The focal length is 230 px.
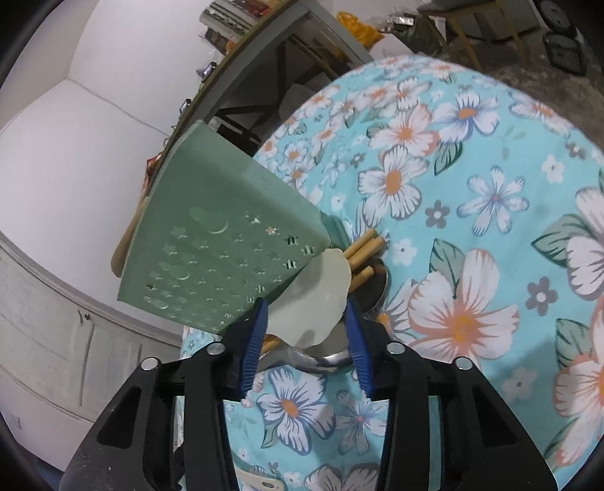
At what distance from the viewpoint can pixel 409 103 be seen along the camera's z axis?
18.2 centimetres

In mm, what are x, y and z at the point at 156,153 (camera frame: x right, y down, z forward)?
(-1418, -884, 1690)

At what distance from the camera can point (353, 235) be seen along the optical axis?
0.178m

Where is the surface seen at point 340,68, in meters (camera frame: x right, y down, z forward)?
(0.186, -1.045, 1.045)

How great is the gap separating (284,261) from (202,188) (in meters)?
0.079

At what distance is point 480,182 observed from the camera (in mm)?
108

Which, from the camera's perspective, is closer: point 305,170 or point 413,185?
point 413,185

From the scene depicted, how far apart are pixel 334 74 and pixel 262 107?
605 millimetres

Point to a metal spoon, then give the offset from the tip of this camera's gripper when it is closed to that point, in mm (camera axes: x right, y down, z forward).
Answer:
(332, 357), offset (14, 30, 2)

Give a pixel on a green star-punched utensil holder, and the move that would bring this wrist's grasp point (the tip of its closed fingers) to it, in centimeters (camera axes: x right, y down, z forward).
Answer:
(219, 246), offset (-6.0, -3.8, 1.5)

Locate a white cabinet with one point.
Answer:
(45, 321)

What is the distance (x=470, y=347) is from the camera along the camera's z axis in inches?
3.36

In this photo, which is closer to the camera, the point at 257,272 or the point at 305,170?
the point at 257,272

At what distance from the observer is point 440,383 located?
0.060 metres

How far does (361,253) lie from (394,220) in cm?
3.2

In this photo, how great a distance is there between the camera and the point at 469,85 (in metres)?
0.133

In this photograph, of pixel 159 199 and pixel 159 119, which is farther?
pixel 159 119

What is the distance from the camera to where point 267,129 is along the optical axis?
1107mm

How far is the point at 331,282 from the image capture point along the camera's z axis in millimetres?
144

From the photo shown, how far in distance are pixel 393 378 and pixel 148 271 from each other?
0.574 ft
